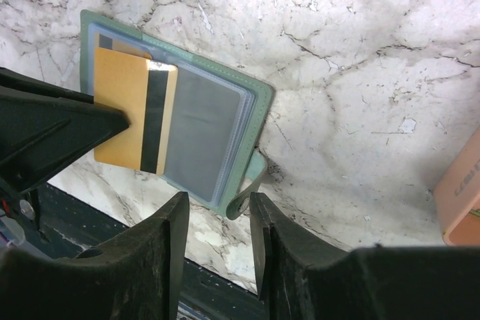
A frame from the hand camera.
Q1. Should I tell a person facing the camera to turn to their left from the strap at <255, 170> to find the tan credit card at <134, 79>?
Options: no | yes
A1. no

Q2. To crop the tan credit card at <134, 79> out of the photo while keeping the strap at <255, 170>, which edge should you trim from: bottom or top?
Options: top | bottom
A2. top

Q3. If you sort the strap at <255, 170> and the tan credit card at <134, 79> by negative x ascending, which is at index 0, the tan credit card at <134, 79> or the strap at <255, 170>?
Options: the strap | the tan credit card
A3. the strap

